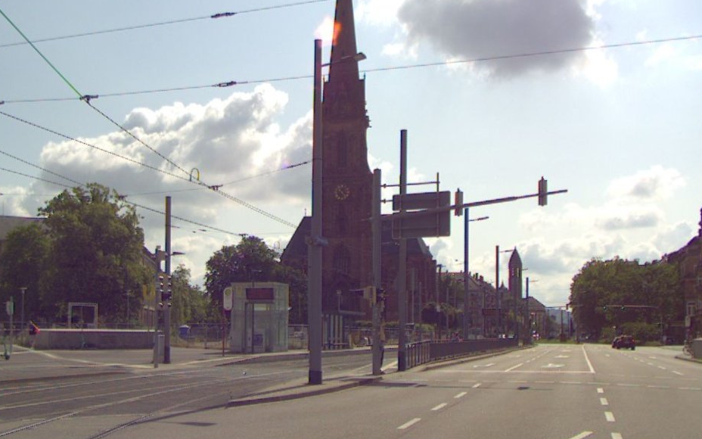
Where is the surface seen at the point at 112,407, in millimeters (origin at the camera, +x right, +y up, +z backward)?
(-4508, -3402, -13406)

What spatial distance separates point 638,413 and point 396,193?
14576mm

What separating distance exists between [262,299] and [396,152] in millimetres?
18343

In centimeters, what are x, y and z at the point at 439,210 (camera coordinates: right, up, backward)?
(295, 26, -2694)

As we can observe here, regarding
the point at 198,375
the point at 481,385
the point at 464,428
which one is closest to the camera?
the point at 464,428

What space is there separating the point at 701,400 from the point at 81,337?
4050cm

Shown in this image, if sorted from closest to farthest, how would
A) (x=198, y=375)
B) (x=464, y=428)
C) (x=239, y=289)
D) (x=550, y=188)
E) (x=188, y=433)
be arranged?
1. (x=188, y=433)
2. (x=464, y=428)
3. (x=198, y=375)
4. (x=550, y=188)
5. (x=239, y=289)

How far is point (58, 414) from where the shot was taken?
12354 mm

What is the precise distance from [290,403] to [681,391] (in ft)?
31.4

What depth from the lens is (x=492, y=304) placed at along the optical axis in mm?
68186

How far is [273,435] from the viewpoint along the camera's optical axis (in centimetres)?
1029

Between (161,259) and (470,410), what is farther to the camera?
(161,259)

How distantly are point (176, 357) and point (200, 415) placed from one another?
2058cm

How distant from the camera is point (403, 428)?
11.4 meters

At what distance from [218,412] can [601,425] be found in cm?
630

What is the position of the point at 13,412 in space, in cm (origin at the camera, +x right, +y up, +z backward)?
(-610, -333, -1254)

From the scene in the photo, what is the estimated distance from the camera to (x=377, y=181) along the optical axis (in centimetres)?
2739

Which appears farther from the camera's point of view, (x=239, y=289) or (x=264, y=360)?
(x=239, y=289)

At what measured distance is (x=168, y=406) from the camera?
1378cm

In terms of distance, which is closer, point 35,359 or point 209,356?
point 35,359

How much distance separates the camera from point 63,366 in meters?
23.4

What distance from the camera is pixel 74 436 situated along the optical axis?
998cm

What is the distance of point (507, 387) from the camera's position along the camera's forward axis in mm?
18751
